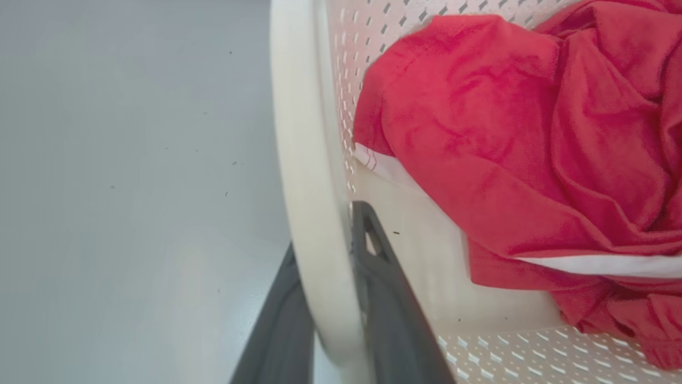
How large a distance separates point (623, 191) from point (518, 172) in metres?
0.055

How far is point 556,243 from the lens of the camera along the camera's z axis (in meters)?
0.186

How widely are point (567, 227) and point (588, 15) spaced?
0.127 meters

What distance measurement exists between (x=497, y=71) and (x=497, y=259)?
0.112m

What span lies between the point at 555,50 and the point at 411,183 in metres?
0.116

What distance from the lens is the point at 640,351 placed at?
0.177 m

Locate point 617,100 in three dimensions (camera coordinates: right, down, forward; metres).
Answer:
(0.153, -0.051, 0.182)

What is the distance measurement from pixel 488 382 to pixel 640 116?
0.165 m

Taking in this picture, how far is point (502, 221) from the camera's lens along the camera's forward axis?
19.3cm

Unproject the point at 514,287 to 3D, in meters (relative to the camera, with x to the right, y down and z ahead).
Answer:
(0.100, 0.055, 0.202)

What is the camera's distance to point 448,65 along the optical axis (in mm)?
201

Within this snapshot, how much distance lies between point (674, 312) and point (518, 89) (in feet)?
0.448

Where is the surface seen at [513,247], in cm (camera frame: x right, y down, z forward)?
(9.6, 3.1, 19.3)

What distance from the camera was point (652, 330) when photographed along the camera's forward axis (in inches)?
6.57

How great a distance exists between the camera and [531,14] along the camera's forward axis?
0.203m

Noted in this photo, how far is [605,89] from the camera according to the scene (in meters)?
0.182

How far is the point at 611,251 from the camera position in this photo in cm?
17.6

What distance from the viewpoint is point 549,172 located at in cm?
19.8
